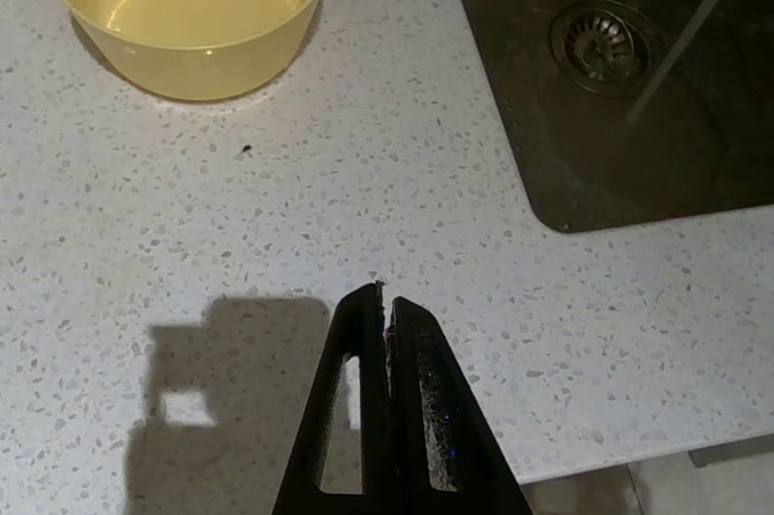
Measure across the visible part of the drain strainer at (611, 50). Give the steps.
True size ≈ 5.4 cm
Opposite edges: (555, 20), (649, 71)
Size in pixels = √((649 - 555)² + (71 - 20)²) = 107 px
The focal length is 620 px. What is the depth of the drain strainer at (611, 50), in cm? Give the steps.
Distance from the camera = focal length × true size / size in pixels = 620 × 5.4 / 107 = 31.3 cm
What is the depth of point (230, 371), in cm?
25.0
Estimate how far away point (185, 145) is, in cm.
28.2
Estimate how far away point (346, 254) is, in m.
0.27
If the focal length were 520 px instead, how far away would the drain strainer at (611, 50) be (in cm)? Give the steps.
Distance from the camera = focal length × true size / size in pixels = 520 × 5.4 / 107 = 26.2 cm
